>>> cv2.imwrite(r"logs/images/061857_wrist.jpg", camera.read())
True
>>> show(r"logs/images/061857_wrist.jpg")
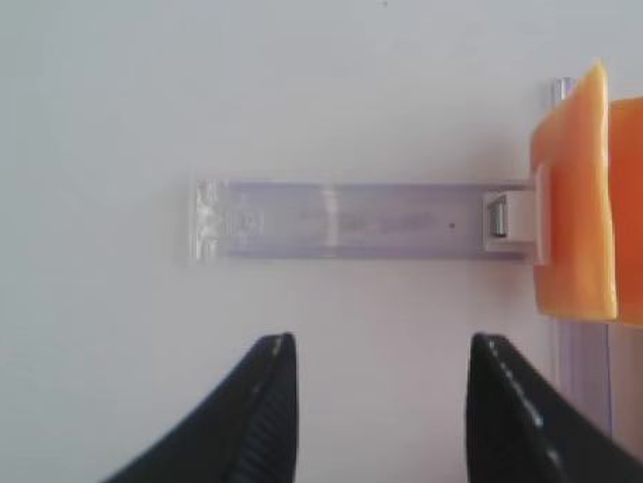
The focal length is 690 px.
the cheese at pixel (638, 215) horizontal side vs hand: right
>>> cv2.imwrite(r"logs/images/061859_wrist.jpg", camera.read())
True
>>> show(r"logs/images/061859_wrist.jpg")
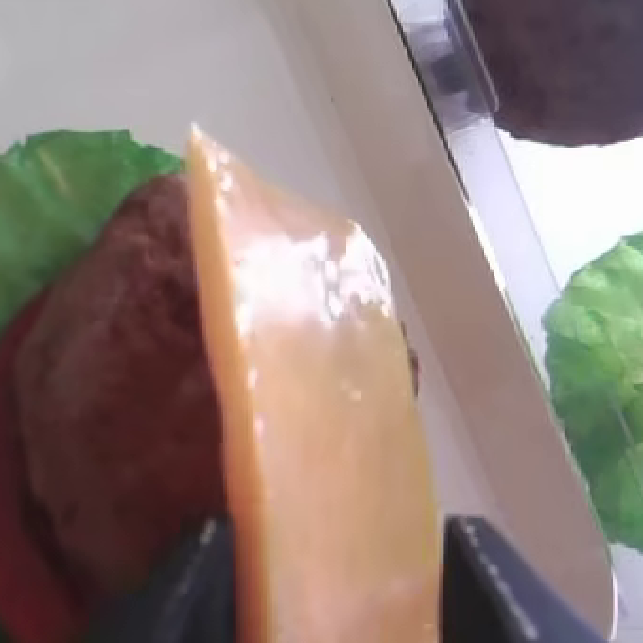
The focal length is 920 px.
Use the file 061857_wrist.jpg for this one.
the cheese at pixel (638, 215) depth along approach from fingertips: 6 inches
